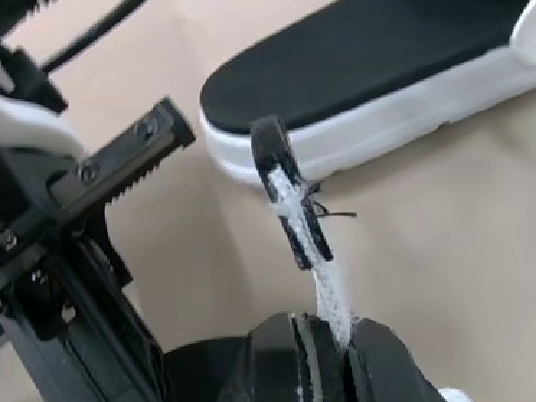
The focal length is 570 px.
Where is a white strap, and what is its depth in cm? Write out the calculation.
Position in the image: (301, 222)
Edge pixels: (262, 121), (350, 330)
Size in pixels = sqrt((350 - 262)**2 + (330 - 121)**2) = 227 px
True size ~ 3.3 cm
Distance from the camera = focal length * true size / size in pixels = 570 * 3.3 / 227 = 8.3 cm
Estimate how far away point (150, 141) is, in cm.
15.1
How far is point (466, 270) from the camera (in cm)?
18.7
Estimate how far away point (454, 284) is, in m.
0.18
